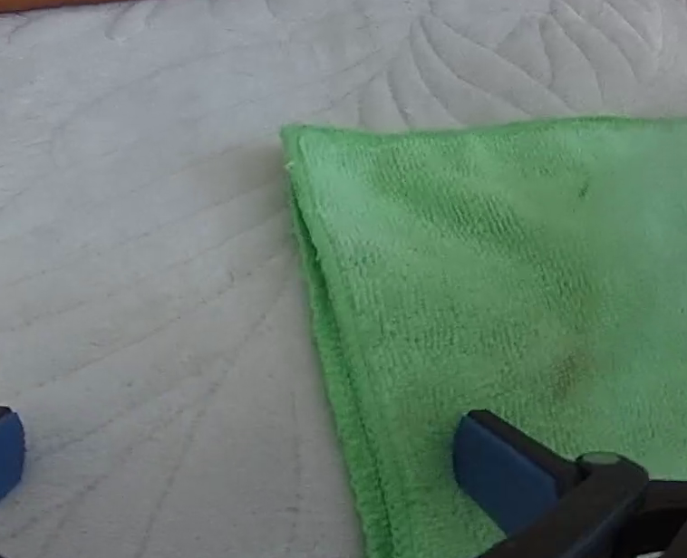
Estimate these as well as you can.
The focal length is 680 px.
Query: Which one is closer to the lens, the surface at x=313, y=522 or the surface at x=205, y=129, in this image?
Result: the surface at x=313, y=522
Query: Which one is deeper in the image, the surface at x=540, y=4 or the surface at x=271, y=158?
Result: the surface at x=540, y=4
Query: Report the point-to-point distance between the surface at x=310, y=9 and the surface at x=371, y=409.
Result: about 7.5 inches
Query: Guess how far the surface at x=15, y=386 is from the lens.
Result: about 6.0 inches
Query: Is the surface at x=310, y=9 further away from the camera than the surface at x=371, y=409? Yes or no?
Result: yes
Query: How far is the surface at x=313, y=522 to the surface at x=205, y=129?
Result: about 5.2 inches
